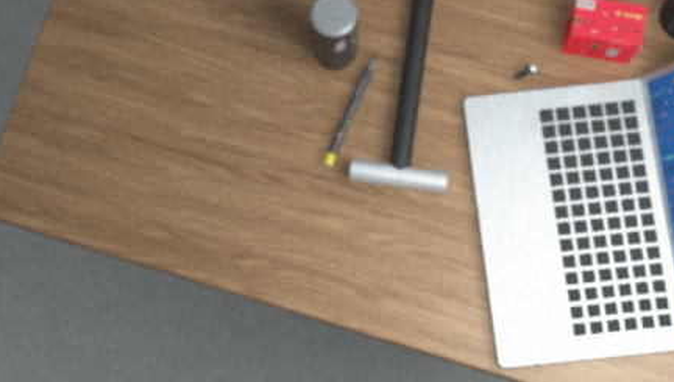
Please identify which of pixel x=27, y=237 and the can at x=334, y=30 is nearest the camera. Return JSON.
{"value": "can at x=334, y=30"}
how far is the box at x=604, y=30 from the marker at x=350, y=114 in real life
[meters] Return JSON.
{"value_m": 0.30}
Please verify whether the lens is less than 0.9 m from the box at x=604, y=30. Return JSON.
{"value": false}
